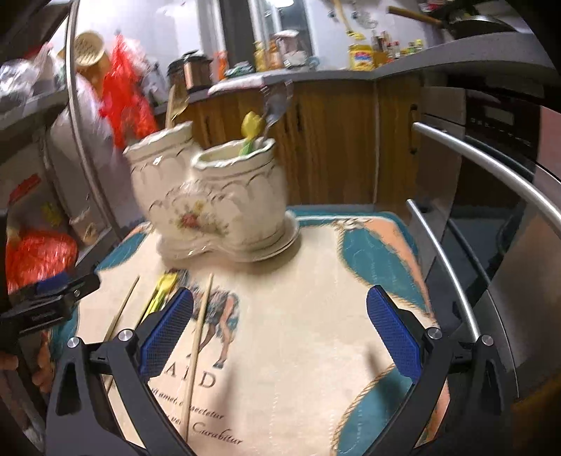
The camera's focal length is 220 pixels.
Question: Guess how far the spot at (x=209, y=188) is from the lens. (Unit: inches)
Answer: 7.2 in

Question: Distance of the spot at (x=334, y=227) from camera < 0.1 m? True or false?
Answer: false

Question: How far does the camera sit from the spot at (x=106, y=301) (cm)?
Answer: 20.3 cm

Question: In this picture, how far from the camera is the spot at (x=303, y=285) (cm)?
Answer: 20.1 cm

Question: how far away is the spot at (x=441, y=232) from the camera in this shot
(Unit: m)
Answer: 0.396 m

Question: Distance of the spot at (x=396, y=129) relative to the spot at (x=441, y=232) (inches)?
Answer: 17.1 in

